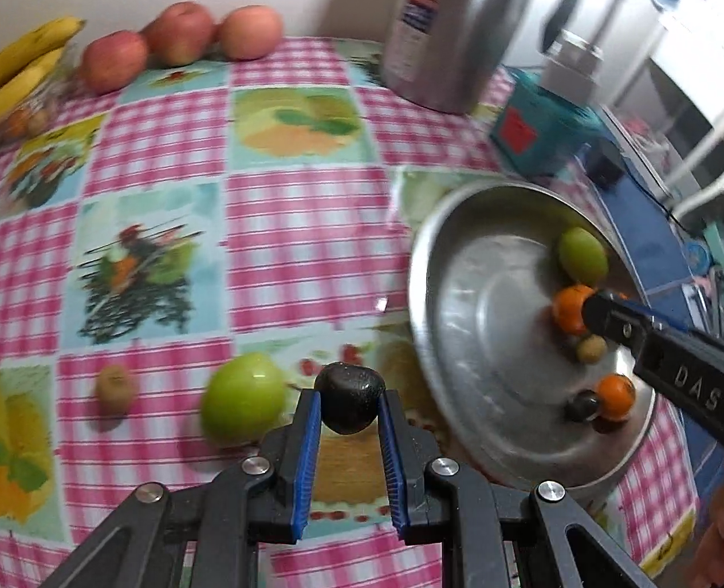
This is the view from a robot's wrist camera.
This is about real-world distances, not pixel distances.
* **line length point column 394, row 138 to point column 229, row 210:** 15.3 centimetres
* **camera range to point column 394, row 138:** 28.3 centimetres
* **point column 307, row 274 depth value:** 21.4 centimetres
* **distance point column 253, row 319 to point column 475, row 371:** 13.9 centimetres
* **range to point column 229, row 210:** 22.1 centimetres
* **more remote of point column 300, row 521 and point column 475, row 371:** point column 475, row 371
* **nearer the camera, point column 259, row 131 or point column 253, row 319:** point column 253, row 319
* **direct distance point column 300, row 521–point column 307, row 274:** 16.5 centimetres
